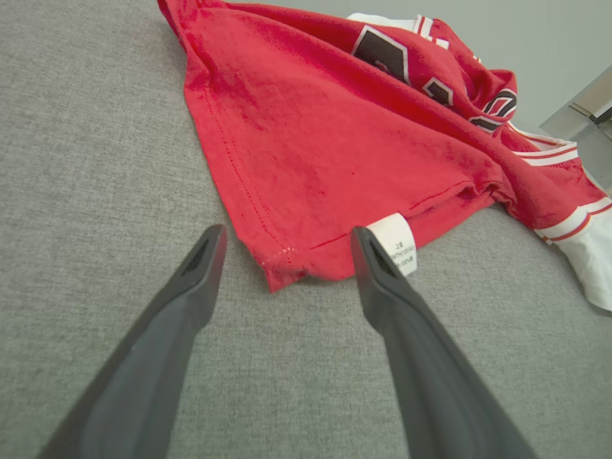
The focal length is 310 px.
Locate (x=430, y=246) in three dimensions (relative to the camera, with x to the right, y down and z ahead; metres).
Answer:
(0.076, 0.010, 0.197)

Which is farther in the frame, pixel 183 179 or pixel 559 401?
pixel 559 401

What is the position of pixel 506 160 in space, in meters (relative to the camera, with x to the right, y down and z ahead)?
(0.143, -0.050, 0.229)

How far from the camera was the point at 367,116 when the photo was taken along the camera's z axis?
0.593ft

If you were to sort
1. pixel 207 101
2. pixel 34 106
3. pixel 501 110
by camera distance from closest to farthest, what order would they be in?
pixel 34 106, pixel 207 101, pixel 501 110

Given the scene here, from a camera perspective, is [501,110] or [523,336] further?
[501,110]

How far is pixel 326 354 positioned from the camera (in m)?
0.135

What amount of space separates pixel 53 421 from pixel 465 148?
24.5 centimetres

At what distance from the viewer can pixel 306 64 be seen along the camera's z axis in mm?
195

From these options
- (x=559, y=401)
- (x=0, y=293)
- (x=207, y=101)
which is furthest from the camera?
(x=559, y=401)

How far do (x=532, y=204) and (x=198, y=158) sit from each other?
0.806ft

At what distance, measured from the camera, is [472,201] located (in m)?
0.217

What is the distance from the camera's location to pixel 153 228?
124 mm

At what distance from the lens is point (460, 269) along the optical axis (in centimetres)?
19.9

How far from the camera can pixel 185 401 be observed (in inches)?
4.10

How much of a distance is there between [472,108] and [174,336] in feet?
0.764

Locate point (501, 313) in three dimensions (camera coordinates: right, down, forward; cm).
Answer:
(11.9, 5.1, 19.9)

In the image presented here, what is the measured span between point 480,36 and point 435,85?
735 mm

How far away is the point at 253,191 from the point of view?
5.83 inches

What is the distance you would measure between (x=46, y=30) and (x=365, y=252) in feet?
0.673

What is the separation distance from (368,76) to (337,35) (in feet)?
0.119

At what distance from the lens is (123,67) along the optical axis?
15.8cm

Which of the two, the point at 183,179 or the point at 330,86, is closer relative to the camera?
the point at 183,179
